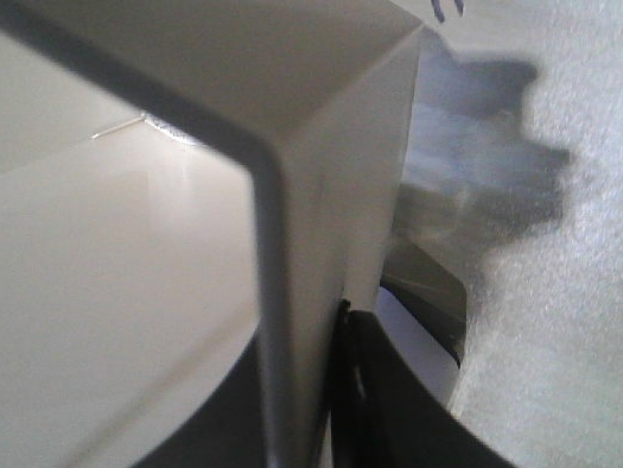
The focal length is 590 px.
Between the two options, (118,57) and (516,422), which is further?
(516,422)

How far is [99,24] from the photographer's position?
0.074m

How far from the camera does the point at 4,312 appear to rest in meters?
0.295

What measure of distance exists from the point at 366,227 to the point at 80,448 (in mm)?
134

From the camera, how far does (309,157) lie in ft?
0.235

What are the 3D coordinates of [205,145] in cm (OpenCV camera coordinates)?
(-1.2, -1.0, 6.4)

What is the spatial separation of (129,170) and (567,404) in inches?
22.20

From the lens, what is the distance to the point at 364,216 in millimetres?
135

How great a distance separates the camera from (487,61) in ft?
2.122

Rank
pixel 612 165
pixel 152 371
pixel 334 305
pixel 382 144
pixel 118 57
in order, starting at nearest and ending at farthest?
pixel 118 57 → pixel 334 305 → pixel 382 144 → pixel 152 371 → pixel 612 165

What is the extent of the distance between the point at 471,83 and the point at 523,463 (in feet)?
3.226

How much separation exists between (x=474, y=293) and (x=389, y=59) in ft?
1.882

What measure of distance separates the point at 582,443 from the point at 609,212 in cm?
30.8

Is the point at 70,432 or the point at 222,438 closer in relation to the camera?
the point at 222,438

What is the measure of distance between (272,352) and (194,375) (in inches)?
6.66

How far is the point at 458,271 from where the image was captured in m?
0.658

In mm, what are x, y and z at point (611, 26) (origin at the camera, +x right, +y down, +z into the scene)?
(310, -214, 603)

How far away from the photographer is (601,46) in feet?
2.026

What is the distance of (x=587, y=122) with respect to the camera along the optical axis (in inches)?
24.36

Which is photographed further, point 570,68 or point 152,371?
point 570,68

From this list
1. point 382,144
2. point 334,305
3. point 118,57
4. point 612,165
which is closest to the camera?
point 118,57

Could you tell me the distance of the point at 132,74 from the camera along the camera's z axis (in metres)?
0.068

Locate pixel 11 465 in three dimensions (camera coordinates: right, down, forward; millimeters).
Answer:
(-100, 77, 202)
